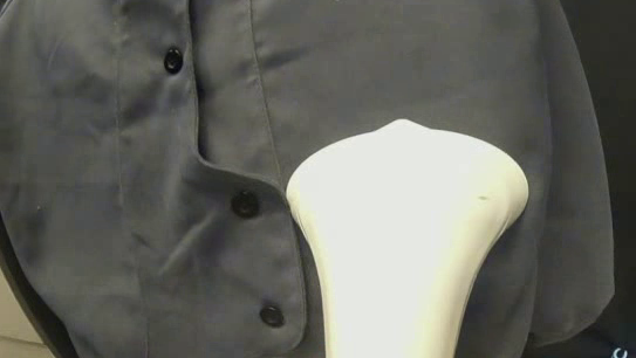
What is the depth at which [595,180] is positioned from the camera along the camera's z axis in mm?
200

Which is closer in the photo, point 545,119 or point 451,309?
point 451,309

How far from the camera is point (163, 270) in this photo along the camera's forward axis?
0.225 meters

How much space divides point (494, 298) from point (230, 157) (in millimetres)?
168

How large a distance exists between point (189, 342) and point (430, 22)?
26.6 cm

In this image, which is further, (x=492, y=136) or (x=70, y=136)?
(x=70, y=136)

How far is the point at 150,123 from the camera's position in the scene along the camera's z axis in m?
0.216

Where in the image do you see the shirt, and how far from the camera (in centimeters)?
(327, 74), 19.5 centimeters

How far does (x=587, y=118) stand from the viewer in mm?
194

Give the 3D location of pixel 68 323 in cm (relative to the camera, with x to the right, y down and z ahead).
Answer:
(-20.8, 12.1, 23.9)

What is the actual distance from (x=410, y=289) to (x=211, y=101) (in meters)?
0.158

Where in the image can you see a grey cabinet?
(0, 329)

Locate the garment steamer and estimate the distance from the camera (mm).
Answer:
(397, 273), 113 mm

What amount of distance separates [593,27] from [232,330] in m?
1.030

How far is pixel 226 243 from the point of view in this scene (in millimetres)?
213

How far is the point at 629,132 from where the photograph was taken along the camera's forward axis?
730mm

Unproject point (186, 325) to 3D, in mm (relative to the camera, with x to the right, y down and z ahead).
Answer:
(-91, 107, 227)

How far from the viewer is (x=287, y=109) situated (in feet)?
0.657

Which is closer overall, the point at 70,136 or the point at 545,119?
the point at 545,119

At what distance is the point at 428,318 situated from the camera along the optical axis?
10.5 cm
